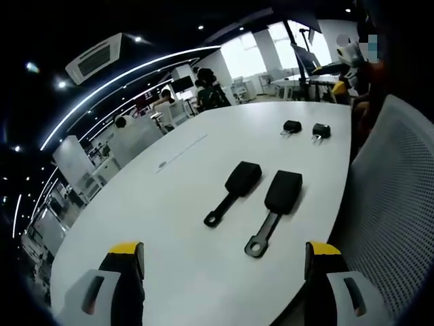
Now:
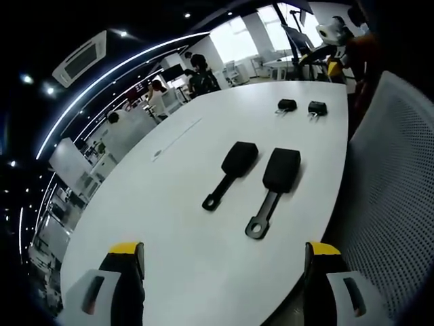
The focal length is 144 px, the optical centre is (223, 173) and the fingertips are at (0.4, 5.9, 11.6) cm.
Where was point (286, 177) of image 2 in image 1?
[287, 199]
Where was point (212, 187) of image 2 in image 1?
[214, 204]
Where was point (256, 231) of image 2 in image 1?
[255, 249]
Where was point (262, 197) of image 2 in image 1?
[263, 218]
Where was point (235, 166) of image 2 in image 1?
[238, 185]
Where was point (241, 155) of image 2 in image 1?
[244, 175]
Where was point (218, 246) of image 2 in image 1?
[217, 261]
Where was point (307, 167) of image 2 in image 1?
[308, 190]
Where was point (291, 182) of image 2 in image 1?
[292, 204]
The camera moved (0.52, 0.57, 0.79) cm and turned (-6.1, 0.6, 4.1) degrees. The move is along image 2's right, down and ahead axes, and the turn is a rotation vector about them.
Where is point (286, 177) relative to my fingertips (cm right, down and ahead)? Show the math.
Same point in image 1: (287, 199)
Lens distortion: small
Without the rotation = (287, 199) rotated by (6.1, -0.6, -4.1) degrees = (286, 179)
Shift in y = 179 - 177 = 2 px, too small to triangulate
Depth by eye: about 20.5 cm
Right of the camera: about 9.6 cm
Down from the camera: about 0.6 cm
From the fingertips = (right, down, depth) - fingertips = (9.6, 0.6, 20.5) - (0.4, 5.9, 11.6) = (9.2, -5.3, 8.9) cm
Would closing now pinch that exact spot? no
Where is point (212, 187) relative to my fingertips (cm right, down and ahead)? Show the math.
Same point in image 1: (214, 204)
Lens distortion: small
Without the rotation = (214, 204) rotated by (6.1, -0.6, -4.1) degrees = (214, 189)
Shift in x = 214 - 212 = 2 px, too small to triangulate
Depth by eye: about 29.3 cm
Right of the camera = (x - centre x) * depth / focal length = (212 - 223) * 29.3 / 144 = -2.2 cm
Down from the camera = (y - centre y) * depth / focal length = (187 - 173) * 29.3 / 144 = 2.8 cm
From the fingertips = (right, down, depth) - fingertips = (-2.2, 2.8, 29.3) - (0.4, 5.9, 11.6) = (-2.6, -3.1, 17.7) cm
Would closing now pinch that exact spot? no
